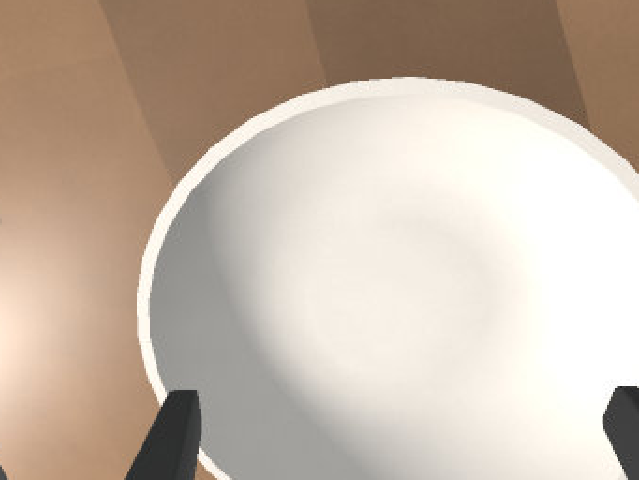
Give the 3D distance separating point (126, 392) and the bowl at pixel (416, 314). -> ~9.6 cm
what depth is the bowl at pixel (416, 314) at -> ~14.7 cm
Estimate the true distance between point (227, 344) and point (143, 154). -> ~5.4 cm
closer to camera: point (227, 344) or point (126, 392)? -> Point (227, 344)
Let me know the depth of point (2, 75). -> ~14.4 cm
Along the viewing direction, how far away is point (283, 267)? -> ~14.8 cm
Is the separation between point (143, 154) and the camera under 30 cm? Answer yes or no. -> Yes
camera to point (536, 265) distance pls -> ~13.6 cm
